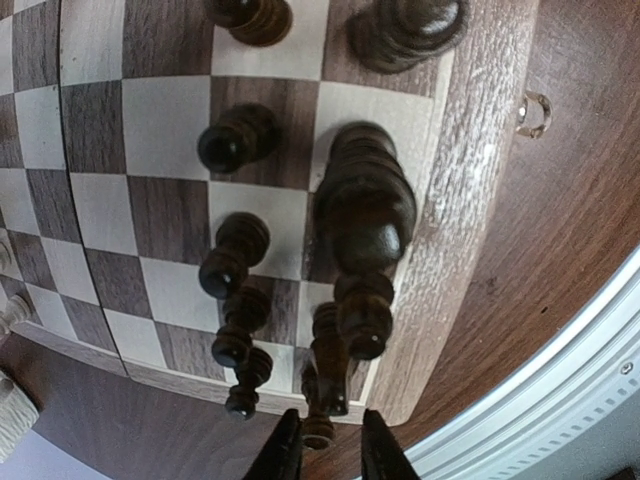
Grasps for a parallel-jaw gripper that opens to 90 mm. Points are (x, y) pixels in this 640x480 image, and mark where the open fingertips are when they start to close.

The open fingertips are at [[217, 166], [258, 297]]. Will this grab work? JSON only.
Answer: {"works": false, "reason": "blocked"}

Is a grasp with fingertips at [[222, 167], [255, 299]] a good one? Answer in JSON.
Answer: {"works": false, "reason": "blocked"}

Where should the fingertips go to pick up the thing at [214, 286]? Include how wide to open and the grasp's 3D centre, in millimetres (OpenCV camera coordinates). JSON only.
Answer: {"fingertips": [[189, 206], [294, 274]], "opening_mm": 37, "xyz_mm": [-25, -2, 95]}

